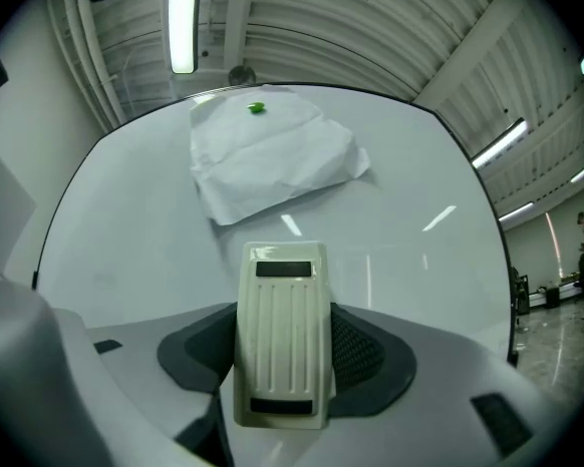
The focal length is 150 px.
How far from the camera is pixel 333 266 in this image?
0.411ft

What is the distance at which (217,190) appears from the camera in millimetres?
137

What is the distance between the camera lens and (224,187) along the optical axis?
0.140 meters

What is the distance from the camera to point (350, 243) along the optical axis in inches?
5.22

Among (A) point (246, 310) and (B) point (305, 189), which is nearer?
(A) point (246, 310)

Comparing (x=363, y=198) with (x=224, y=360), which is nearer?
(x=224, y=360)

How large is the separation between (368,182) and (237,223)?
0.149m

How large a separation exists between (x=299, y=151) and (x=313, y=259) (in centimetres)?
13.2

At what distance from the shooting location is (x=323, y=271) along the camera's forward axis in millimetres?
91

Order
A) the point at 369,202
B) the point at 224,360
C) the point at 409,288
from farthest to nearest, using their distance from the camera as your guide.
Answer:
the point at 369,202
the point at 409,288
the point at 224,360

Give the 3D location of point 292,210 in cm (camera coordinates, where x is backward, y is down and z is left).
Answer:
(-14.4, -2.2, -0.1)

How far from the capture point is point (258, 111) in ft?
0.694

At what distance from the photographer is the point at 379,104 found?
9.50 inches

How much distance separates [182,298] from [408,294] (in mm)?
204

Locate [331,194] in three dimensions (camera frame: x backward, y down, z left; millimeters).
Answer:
(-151, -39, -41)

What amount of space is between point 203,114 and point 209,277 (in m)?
0.286

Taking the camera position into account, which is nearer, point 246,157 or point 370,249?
point 370,249

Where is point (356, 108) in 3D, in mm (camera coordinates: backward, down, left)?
(-225, -234, -125)

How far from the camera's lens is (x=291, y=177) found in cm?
14.5

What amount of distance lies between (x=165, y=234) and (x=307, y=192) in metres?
0.159

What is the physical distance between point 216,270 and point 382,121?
0.340 meters

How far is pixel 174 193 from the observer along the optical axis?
152 mm

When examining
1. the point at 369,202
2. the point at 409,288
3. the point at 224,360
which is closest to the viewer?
the point at 224,360
